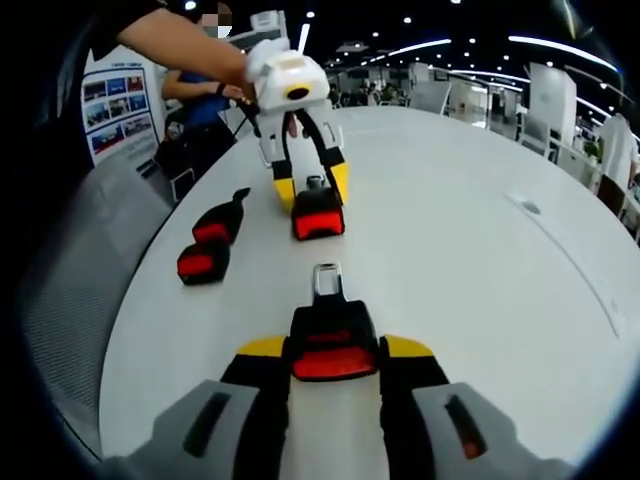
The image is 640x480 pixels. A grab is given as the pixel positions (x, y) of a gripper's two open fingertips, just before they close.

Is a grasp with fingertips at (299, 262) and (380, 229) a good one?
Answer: No

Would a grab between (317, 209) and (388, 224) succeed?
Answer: No

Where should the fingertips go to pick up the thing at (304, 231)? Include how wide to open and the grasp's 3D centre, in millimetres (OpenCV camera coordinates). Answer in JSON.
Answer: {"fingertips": [[287, 221], [349, 210]], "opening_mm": 71, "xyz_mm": [-12, -33, 234]}

